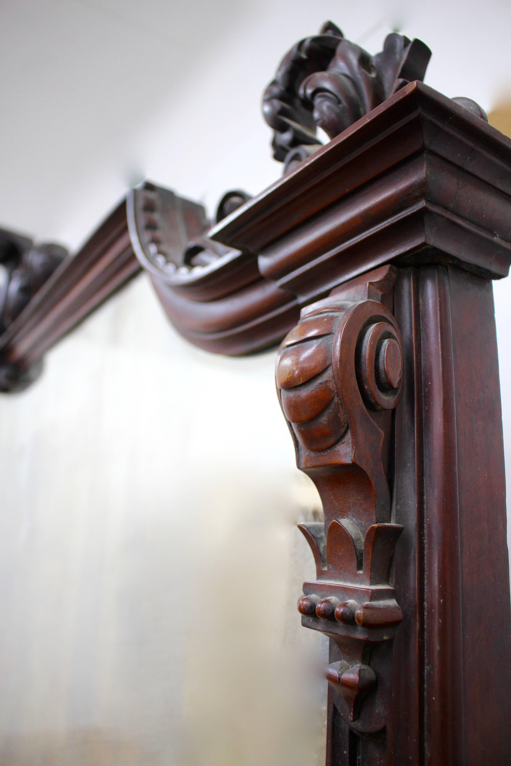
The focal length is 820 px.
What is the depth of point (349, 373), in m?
0.470
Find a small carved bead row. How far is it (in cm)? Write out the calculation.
Pixel: (351, 611)
Edges: (298, 605), (402, 616)
Size in the image = √((402 − 298)² + (616 − 605)²) = 105 px
Real size ≈ 5.9 cm
Distance from the camera = focal length × real size / size in the image = 820 × 5.9 / 105 = 46.1 cm
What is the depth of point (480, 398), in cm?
50.8
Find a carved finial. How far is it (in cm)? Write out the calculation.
Pixel: (333, 87)
Edges: (269, 124), (419, 40)
Size in the image = √((419 − 269)² + (124 − 40)²) = 172 px
Real size ≈ 12.2 cm
Distance from the camera = focal length × real size / size in the image = 820 × 12.2 / 172 = 58.2 cm
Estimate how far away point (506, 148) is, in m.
0.487
